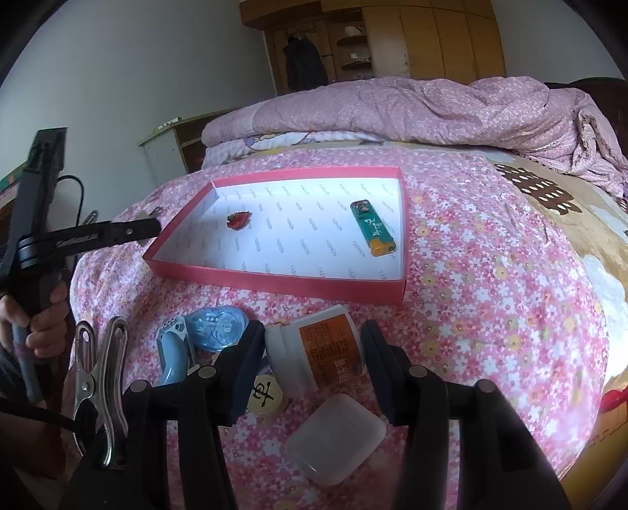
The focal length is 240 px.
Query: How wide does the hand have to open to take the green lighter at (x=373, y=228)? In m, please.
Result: roughly 0.025 m
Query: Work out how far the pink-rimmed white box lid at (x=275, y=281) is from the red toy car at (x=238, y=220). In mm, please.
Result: 127 mm
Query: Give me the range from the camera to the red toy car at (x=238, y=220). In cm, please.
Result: I'd say 27.8 cm.
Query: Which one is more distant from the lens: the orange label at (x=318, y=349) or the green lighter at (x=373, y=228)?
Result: The green lighter, by depth.
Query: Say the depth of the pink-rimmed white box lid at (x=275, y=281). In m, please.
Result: 0.188 m or so.
